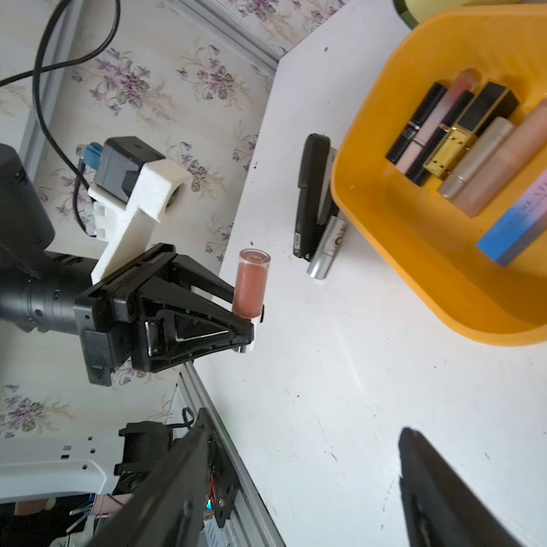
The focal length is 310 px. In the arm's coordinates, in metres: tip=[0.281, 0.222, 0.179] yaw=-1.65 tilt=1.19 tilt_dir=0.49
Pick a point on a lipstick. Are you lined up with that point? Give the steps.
Lipstick: at (251, 284)
Where the gripper would land, going straight down: (527, 436)
Offset right in the image ≈ -0.093 m
Offset up in the image ≈ 0.088 m
Image right, in the arm's axes = (cos(yaw), sin(yaw)) = (cos(-1.65), sin(-1.65)) = (-0.079, -0.997)
Image up, in the arm's axes = (-sin(yaw), cos(yaw)) = (0.997, -0.079)
Move = offset right · image right + offset up · image up = -0.093 · (-0.079, -0.997) + 0.088 · (0.997, -0.079) = (0.095, 0.086) m
Target = tip + move = (0.281, 0.222) + (0.095, 0.086) = (0.376, 0.308) m
Distance to move = √(0.095² + 0.086²) = 0.128 m
Lined up (within 0.02 m)? 0.128 ≥ 0.02, so no
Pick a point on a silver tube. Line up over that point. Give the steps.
Silver tube: at (325, 251)
Where the gripper would land, going straight down: (527, 436)
Offset right in the image ≈ -0.162 m
Offset up in the image ≈ 0.186 m
Image right, in the arm's axes = (cos(yaw), sin(yaw)) = (cos(-1.65), sin(-1.65)) = (-0.079, -0.997)
Image up, in the arm's axes = (-sin(yaw), cos(yaw)) = (0.997, -0.079)
Move = offset right · image right + offset up · image up = -0.162 · (-0.079, -0.997) + 0.186 · (0.997, -0.079) = (0.198, 0.147) m
Target = tip + move = (0.281, 0.222) + (0.198, 0.147) = (0.479, 0.369) m
Distance to move = √(0.198² + 0.147²) = 0.247 m
Lined up before the move (within 0.02 m)? 0.247 ≥ 0.02, so no
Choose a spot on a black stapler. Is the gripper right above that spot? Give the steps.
Black stapler: at (312, 198)
Where the gripper would land, going straight down: (527, 436)
Offset right in the image ≈ -0.158 m
Offset up in the image ≈ 0.247 m
Image right, in the arm's axes = (cos(yaw), sin(yaw)) = (cos(-1.65), sin(-1.65)) = (-0.079, -0.997)
Image up, in the arm's axes = (-sin(yaw), cos(yaw)) = (0.997, -0.079)
Move = offset right · image right + offset up · image up = -0.158 · (-0.079, -0.997) + 0.247 · (0.997, -0.079) = (0.259, 0.138) m
Target = tip + move = (0.281, 0.222) + (0.259, 0.138) = (0.540, 0.360) m
Distance to move = √(0.259² + 0.138²) = 0.293 m
Lined up (within 0.02 m)? 0.293 ≥ 0.02, so no
